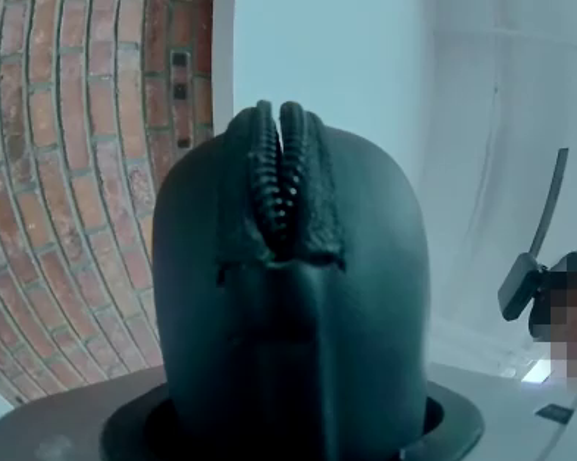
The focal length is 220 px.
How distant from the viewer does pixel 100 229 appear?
394 mm

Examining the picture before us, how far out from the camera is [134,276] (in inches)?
18.53

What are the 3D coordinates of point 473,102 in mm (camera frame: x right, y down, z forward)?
(1326, -955, 1213)

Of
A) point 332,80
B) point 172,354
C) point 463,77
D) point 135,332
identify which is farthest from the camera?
point 463,77

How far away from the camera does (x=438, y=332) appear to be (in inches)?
63.38

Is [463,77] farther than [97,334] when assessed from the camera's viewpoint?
Yes

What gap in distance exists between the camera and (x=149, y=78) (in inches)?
14.99

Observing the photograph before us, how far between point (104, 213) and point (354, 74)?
2.670ft

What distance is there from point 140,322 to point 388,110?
1214 millimetres

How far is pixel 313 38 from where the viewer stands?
1.588ft

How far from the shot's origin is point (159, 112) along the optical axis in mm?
422

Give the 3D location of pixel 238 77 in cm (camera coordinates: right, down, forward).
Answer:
(-9.8, -30.5, 39.0)

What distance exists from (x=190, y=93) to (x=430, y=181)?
1807mm

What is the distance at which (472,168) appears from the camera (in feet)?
4.47

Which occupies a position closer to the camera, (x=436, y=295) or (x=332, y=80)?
(x=332, y=80)

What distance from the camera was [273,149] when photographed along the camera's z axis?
6.3cm

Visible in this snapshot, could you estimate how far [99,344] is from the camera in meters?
0.42

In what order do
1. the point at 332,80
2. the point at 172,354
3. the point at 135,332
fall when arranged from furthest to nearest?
the point at 332,80 → the point at 135,332 → the point at 172,354

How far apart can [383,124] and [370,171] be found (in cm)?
102.2

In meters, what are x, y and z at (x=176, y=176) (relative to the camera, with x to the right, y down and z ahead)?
(-0.035, -0.017, 0.065)

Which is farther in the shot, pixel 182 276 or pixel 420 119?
pixel 420 119

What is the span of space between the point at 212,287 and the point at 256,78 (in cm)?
49.8

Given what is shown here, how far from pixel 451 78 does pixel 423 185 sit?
0.87 m
